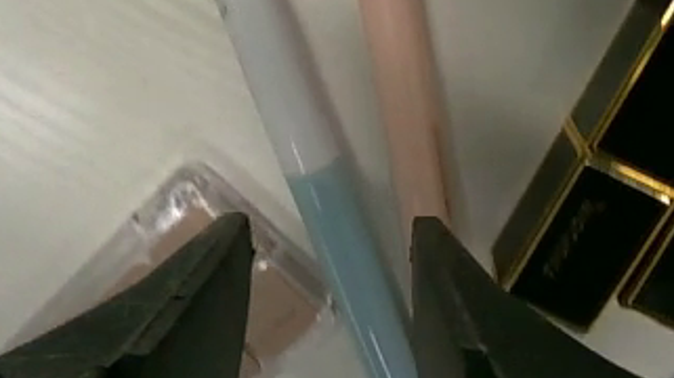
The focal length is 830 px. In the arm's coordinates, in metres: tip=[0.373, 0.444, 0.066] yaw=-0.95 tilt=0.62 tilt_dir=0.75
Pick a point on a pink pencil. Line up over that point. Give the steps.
Pink pencil: pixel (391, 28)
Where the gripper would land: (353, 162)
Gap right in the picture ≈ 0.008 m
Gap up in the picture ≈ 0.031 m
Picture right, in the arm's axes = (cos(yaw), sin(yaw)) = (cos(-0.95), sin(-0.95)) = (0.582, -0.813)
Picture up, in the arm's axes = (-sin(yaw), cos(yaw)) = (0.813, 0.582)
Move = gap right × picture right + gap up × picture up = 0.008 × (0.582, -0.813) + 0.031 × (0.813, 0.582) = (0.030, 0.012) m
New position = tip + move = (0.373, 0.444) + (0.030, 0.012) = (0.403, 0.456) m
Length of the move = √(0.030² + 0.012²) = 0.032 m
Already lined up (within 0.02 m)? 0.032 ≥ 0.02, so no
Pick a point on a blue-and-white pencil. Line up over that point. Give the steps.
Blue-and-white pencil: pixel (290, 133)
Where the gripper would land: (353, 162)
Gap right in the picture ≈ -0.015 m
Gap up in the picture ≈ 0.007 m
Picture right, in the arm's axes = (cos(yaw), sin(yaw)) = (cos(-0.95), sin(-0.95)) = (0.582, -0.813)
Picture up, in the arm's axes = (-sin(yaw), cos(yaw)) = (0.813, 0.582)
Move = gap right × picture right + gap up × picture up = -0.015 × (0.582, -0.813) + 0.007 × (0.813, 0.582) = (-0.003, 0.016) m
New position = tip + move = (0.373, 0.444) + (-0.003, 0.016) = (0.370, 0.460) m
Length of the move = √((-0.003)² + 0.016²) = 0.016 m
Already lined up (within 0.02 m)? 0.016 < 0.02, so yes
